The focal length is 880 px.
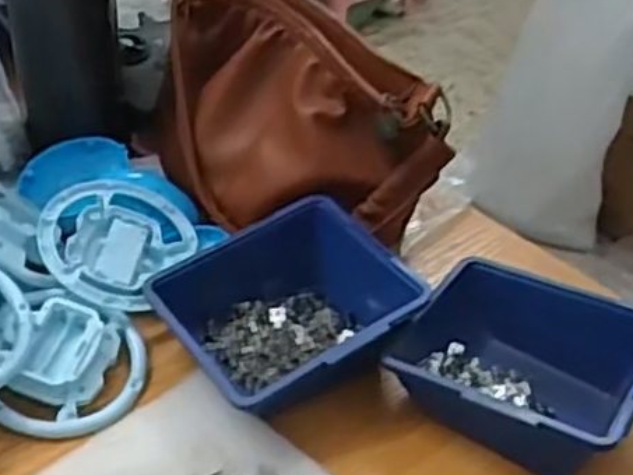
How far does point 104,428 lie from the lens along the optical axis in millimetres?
501

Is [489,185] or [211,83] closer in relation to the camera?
[211,83]

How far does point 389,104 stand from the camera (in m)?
0.548

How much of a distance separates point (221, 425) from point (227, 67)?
0.245 meters

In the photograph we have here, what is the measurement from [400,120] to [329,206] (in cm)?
7.3

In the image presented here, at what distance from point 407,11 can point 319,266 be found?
1893 millimetres

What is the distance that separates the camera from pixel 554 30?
158.4cm

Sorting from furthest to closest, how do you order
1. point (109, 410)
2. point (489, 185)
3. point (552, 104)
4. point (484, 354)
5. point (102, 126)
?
point (489, 185) → point (552, 104) → point (102, 126) → point (484, 354) → point (109, 410)

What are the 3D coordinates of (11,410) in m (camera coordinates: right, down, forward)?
(-0.173, 0.098, 0.491)

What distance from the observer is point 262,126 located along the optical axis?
1.969 feet

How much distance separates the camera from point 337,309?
1.893 feet

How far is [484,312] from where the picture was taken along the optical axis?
0.569m

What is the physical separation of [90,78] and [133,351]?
0.672ft

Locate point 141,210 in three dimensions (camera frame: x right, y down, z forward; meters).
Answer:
(-0.120, -0.018, 0.606)

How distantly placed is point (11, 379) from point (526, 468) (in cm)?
29.7

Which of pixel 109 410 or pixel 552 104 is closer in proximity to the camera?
pixel 109 410

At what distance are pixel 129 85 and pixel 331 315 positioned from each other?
0.270 m

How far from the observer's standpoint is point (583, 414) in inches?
20.78

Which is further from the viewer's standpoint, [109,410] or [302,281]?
[302,281]

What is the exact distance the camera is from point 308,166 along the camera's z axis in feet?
1.946

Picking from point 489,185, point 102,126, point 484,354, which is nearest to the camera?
point 484,354

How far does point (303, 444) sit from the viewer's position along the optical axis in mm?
514

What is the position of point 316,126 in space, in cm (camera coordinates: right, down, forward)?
(0.0, -7.1, 57.8)
